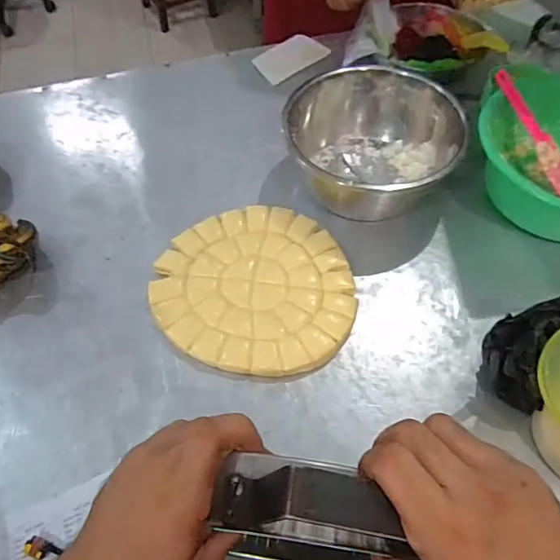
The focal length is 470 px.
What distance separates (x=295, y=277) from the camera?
71.3 centimetres

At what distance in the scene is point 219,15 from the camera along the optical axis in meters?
2.474

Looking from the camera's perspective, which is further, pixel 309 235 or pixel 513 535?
pixel 309 235

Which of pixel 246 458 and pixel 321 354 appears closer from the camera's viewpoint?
pixel 246 458

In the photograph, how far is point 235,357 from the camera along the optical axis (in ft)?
2.133

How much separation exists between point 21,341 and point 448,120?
2.360ft

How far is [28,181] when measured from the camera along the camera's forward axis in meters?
0.845

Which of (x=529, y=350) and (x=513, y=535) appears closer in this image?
(x=513, y=535)

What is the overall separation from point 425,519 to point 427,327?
49.3 centimetres

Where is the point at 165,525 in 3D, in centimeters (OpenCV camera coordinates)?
(-6.2, 13.4, 24.6)

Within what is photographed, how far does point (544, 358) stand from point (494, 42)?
2.248ft

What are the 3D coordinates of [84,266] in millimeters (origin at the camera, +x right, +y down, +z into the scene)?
(-309, -19, 741)

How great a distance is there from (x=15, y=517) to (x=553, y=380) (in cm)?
62.7

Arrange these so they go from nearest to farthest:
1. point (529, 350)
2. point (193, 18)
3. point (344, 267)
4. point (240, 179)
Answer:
point (529, 350) < point (344, 267) < point (240, 179) < point (193, 18)

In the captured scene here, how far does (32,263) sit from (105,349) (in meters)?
0.200

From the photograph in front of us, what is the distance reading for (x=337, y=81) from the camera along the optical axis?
740 millimetres

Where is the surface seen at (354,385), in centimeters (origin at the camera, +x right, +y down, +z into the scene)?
(10.1, 14.4, 63.3)

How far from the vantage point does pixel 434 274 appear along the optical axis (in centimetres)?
73.5

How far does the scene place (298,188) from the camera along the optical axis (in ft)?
2.970

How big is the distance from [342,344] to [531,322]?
239mm

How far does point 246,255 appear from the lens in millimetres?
741

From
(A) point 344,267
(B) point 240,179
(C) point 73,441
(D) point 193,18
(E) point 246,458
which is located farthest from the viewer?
(D) point 193,18

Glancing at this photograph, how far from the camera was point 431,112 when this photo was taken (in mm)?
757
